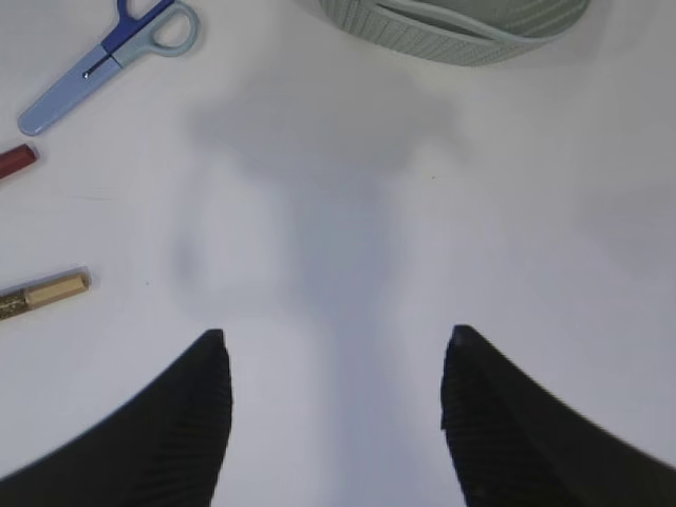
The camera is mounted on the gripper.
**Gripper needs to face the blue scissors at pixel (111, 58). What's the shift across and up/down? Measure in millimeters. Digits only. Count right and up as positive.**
-128, 40

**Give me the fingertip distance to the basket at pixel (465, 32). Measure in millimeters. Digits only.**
200

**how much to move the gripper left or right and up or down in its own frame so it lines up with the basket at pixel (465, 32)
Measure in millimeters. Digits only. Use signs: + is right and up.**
69, 57

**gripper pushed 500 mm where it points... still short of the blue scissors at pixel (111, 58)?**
no

